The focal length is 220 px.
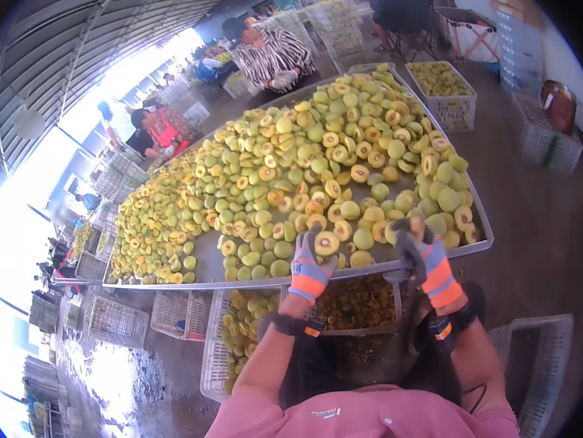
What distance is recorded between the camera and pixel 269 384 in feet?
1.07

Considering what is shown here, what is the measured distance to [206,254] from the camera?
95.4 cm

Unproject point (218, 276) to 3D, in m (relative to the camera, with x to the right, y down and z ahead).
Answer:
(-0.299, 0.235, 0.867)

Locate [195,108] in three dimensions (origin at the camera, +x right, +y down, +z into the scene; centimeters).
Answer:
(-168.6, -198.9, 338.5)

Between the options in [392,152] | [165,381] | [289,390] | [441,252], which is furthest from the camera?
[165,381]

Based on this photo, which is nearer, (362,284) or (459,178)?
(459,178)

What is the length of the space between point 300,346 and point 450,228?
0.45m

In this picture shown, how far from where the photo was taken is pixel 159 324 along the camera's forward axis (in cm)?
112.4

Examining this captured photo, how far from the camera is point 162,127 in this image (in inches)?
74.55

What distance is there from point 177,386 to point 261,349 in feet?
4.37

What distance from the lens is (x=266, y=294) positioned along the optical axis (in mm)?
936

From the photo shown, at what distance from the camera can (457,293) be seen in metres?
0.28

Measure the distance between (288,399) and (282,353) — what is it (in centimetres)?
14.7

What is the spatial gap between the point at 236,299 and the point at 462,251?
0.88 m

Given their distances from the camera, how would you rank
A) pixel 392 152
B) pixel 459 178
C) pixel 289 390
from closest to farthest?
1. pixel 289 390
2. pixel 459 178
3. pixel 392 152

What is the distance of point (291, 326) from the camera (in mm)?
393

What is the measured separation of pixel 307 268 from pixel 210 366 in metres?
0.75

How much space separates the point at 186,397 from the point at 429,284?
153.3 cm

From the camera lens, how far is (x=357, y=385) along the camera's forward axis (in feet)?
2.27

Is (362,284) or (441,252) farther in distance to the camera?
(362,284)

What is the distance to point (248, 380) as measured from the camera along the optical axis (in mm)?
325

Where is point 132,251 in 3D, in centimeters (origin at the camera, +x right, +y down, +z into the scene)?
(-101.3, 19.6, 116.2)
